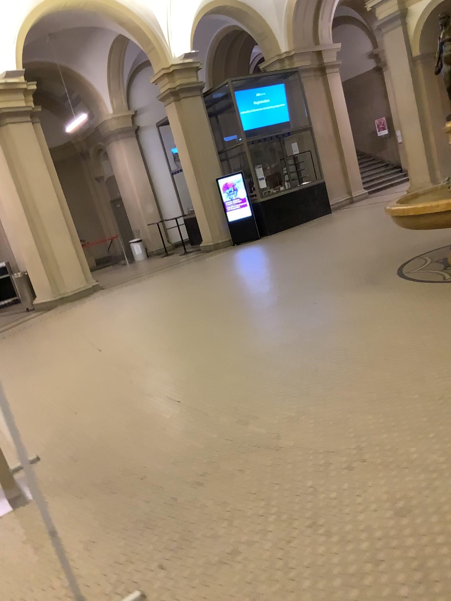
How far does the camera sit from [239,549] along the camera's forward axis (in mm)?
2064

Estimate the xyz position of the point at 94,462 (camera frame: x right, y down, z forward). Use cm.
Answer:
(-83, 107, 318)

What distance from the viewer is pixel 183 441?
3.13 metres

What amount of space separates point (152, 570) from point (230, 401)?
5.06 ft

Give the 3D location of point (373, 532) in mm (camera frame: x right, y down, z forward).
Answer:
(583, 935, 1951)

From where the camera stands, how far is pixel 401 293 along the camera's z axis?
4902 mm

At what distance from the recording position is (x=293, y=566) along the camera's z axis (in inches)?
74.9

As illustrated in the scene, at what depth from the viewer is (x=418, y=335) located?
379cm

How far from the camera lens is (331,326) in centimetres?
454

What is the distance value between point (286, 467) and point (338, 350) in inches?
62.3

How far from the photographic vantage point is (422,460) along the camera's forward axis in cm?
232

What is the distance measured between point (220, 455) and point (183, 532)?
0.62 metres

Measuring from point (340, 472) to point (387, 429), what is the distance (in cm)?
42

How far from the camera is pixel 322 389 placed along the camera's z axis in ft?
10.9

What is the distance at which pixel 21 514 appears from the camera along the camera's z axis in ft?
9.06

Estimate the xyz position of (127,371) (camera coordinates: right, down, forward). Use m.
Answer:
(-0.94, 0.74, 4.80)

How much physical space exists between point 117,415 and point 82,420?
31 centimetres
